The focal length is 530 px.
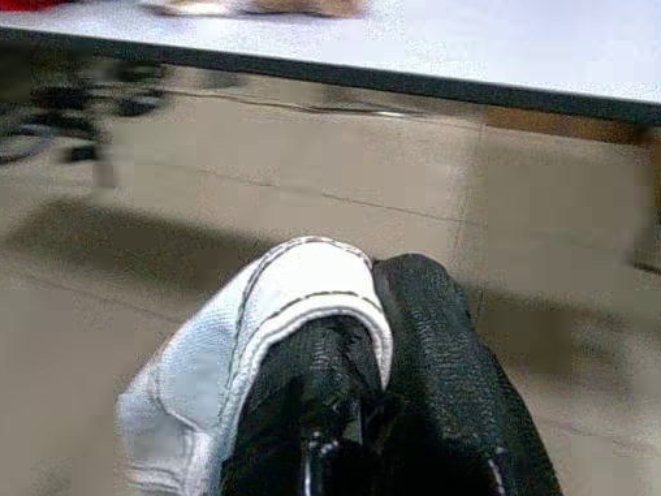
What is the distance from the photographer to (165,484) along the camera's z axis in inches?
3.93

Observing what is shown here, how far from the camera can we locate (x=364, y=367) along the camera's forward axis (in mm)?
65

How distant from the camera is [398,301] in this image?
7.7 cm

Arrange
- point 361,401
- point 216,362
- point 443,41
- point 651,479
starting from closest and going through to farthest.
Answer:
point 361,401
point 216,362
point 443,41
point 651,479

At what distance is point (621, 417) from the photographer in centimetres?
93.9

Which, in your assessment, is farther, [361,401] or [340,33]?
[340,33]

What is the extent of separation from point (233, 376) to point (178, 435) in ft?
0.124

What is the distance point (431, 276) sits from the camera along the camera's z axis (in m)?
0.083

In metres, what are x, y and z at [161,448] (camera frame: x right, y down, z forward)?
(-0.033, 0.039, 0.102)

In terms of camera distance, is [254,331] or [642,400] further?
[642,400]

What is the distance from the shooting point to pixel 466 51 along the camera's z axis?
0.458 metres

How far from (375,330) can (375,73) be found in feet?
1.238

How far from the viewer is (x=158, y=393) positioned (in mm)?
103

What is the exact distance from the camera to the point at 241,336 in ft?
0.246

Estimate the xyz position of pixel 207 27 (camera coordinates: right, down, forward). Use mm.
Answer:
(-114, -203, 472)

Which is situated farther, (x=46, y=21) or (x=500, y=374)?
(x=46, y=21)

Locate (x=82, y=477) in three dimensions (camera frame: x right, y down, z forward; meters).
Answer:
(-0.396, 0.365, 0.841)

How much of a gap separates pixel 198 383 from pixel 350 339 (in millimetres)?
42

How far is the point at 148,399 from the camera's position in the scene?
10.4 cm

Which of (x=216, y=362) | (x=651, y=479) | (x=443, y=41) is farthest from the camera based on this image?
(x=651, y=479)

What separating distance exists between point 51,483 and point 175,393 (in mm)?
909

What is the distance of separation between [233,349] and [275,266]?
1.5cm
